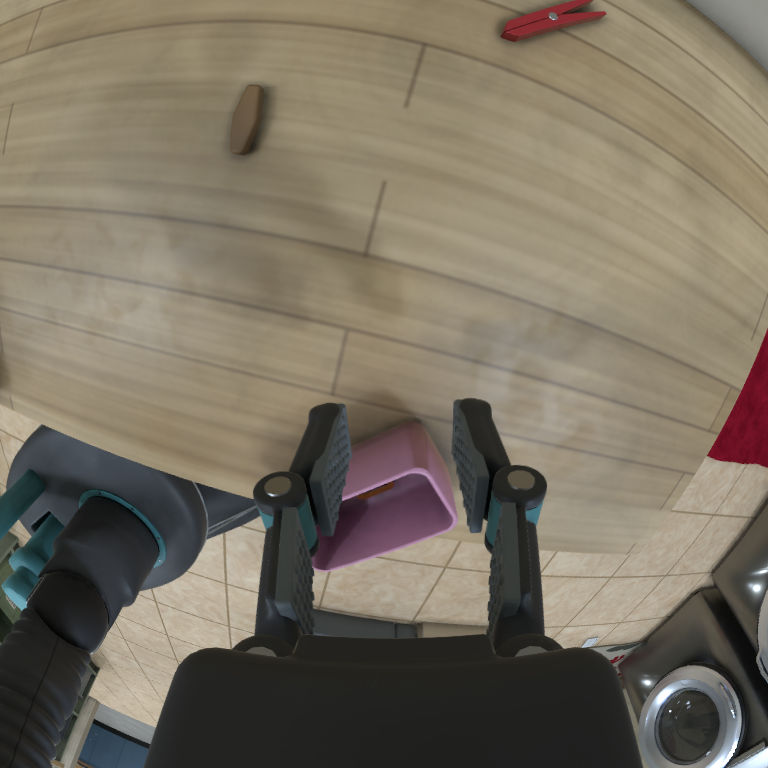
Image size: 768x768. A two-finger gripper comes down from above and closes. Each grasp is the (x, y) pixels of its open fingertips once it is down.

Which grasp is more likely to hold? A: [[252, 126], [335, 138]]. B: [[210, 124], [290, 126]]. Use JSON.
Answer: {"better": "B", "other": "finger_hits_object"}

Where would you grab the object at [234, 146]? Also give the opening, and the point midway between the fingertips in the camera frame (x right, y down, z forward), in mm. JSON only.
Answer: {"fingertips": [[220, 120], [281, 122]], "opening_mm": 36, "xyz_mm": [-71, -139, 164]}

